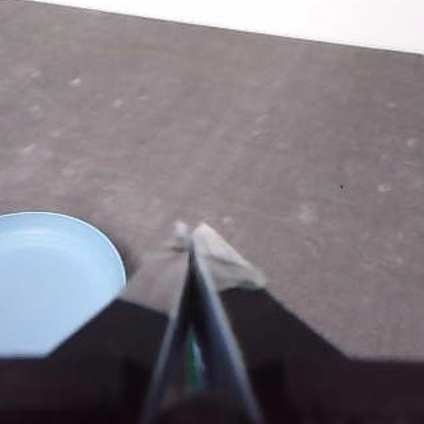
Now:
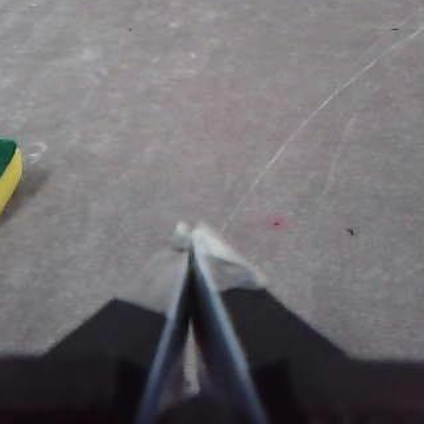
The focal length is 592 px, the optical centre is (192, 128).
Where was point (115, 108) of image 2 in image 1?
[331, 293]
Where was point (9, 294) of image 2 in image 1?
out of view
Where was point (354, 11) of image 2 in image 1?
out of view
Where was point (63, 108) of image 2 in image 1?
[288, 282]
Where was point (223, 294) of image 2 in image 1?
on the gripper
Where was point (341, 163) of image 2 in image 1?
out of view
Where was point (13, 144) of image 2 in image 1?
hidden
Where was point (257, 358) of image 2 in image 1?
on the gripper
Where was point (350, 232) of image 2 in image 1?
out of view
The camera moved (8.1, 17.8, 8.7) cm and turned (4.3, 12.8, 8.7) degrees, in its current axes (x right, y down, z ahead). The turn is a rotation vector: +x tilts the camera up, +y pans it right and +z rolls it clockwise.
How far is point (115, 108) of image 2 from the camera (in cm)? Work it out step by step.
In image 1: (331, 293)
Lens distortion: small
With the camera's turn undone = (331, 293) rotated by (-4.3, -12.8, -8.7) degrees = (225, 323)
Parallax in y = 323 − 108 = 215 px
Pixels from centre = 323 − 128 = 195 px
Depth = (focal length × move down − pixels from centre × move ahead) ÷ parallax = (592 × 17.8 − 195 × 8.7) ÷ 215 = (10537.6 − 1696.5) ÷ 215 = 8841.1 ÷ 215 = 41.1 cm
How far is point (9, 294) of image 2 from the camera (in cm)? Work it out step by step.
In image 1: out of view, so can't triangulate
Depth by eye ≈ 28.0 cm
